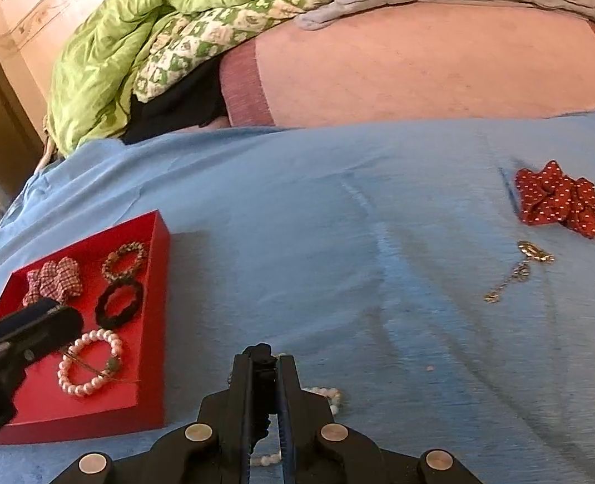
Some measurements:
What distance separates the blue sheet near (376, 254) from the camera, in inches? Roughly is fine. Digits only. 11
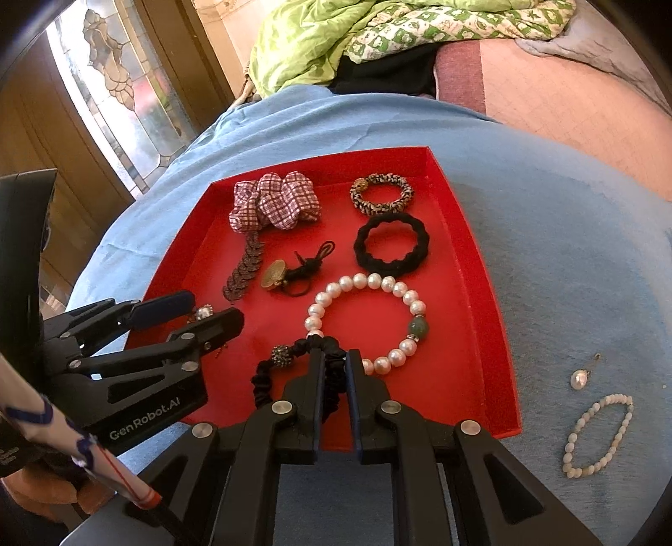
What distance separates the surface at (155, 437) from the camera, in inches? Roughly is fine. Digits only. 5
